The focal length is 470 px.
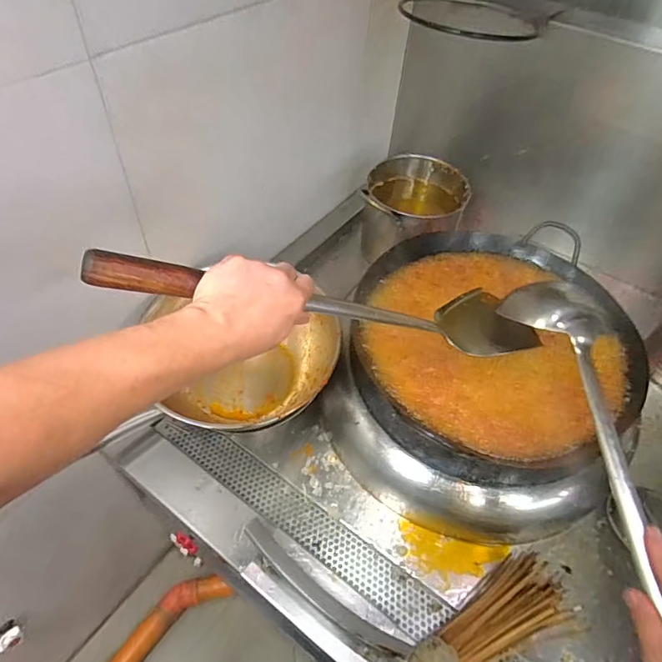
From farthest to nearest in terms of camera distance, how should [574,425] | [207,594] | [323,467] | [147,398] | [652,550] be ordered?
[207,594] > [323,467] > [574,425] > [652,550] > [147,398]

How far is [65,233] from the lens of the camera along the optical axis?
2.073 ft

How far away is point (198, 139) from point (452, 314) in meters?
0.46

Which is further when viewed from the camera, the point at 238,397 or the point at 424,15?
the point at 424,15

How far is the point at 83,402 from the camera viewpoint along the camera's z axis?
0.32 metres

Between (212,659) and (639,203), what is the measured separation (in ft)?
5.72

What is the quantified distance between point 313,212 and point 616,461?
81.7 centimetres

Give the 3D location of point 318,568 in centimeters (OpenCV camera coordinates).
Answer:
(-1.7, 33.0, 66.2)

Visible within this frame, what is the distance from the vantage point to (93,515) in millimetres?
1085

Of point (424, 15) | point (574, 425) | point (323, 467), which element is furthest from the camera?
point (424, 15)

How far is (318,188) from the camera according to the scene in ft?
3.55

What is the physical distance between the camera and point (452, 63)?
120.2cm

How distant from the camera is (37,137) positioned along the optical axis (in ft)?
1.79

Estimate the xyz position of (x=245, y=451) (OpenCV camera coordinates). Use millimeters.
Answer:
(-150, 211, 832)

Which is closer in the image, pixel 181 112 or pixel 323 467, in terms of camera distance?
pixel 181 112

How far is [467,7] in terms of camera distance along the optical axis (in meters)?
1.00

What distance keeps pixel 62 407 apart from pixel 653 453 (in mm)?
1001

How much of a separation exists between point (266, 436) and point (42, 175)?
1.738 feet

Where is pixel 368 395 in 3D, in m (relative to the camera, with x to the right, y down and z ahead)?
(0.061, 0.103, 0.759)

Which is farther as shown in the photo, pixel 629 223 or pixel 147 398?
pixel 629 223

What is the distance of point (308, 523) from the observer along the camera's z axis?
751mm

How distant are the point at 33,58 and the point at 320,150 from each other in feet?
1.98

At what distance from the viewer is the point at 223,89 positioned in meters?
0.71
